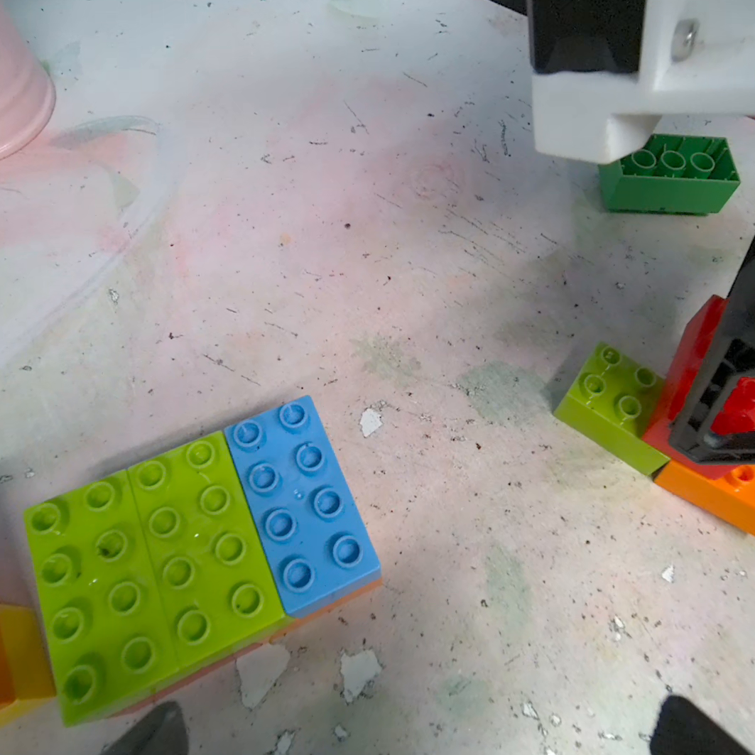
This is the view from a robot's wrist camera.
Assuming the camera doesn't move, which way should the green brick at [609, 402] be pushed sideways so it sits in the horizontal centre of the image?
Answer: left
In this photo, with respect to the blue brick at [319, 550], does the green brick at [609, 402] appear left or right?
Answer: right
To get the green brick at [609, 402] to the blue brick at [319, 550], which way does it have to go in the frame: down or up?
Answer: down
